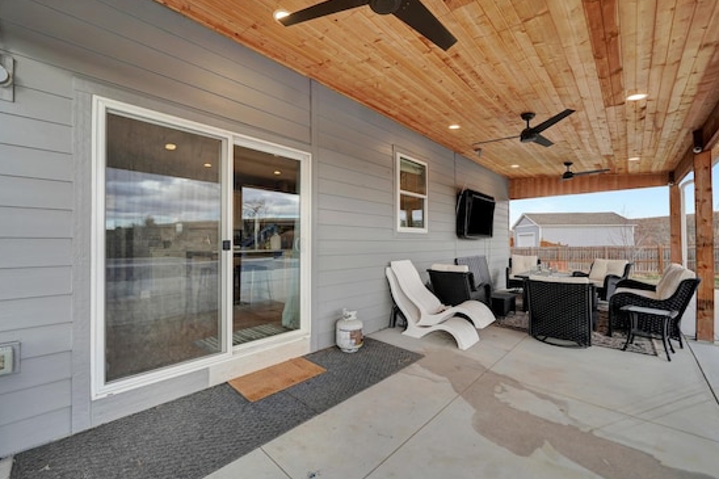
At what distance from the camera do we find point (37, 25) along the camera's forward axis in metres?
1.91

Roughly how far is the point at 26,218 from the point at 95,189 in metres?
0.40

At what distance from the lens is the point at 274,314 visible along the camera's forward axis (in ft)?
11.1

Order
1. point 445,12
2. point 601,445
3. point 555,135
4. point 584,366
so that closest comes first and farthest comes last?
point 601,445 < point 445,12 < point 584,366 < point 555,135

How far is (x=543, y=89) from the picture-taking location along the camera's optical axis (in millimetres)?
3786

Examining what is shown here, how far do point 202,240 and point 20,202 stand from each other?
113 centimetres

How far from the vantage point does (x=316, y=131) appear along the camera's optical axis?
366 centimetres

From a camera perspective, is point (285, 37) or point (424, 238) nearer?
point (285, 37)

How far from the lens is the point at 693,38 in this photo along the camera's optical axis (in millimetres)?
2797

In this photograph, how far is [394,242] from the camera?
4.87m

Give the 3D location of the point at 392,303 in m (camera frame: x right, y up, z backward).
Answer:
(0.49, -0.99, -4.80)

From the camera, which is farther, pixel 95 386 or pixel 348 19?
pixel 348 19

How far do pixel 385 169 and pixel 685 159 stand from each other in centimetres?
618

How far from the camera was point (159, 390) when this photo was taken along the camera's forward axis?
238cm

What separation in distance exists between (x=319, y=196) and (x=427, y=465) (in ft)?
9.00

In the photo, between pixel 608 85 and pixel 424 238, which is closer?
pixel 608 85

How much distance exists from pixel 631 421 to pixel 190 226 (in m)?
3.70

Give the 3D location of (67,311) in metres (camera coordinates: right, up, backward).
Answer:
(-1.93, -0.47, -1.97)

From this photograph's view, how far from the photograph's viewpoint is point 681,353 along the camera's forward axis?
12.4ft

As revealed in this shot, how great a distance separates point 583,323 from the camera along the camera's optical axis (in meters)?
3.95

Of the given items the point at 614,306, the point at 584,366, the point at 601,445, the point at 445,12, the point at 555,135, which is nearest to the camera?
the point at 601,445

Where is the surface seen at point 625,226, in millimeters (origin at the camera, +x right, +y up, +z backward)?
(13128, 650, -16071)

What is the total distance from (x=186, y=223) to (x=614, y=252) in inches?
550
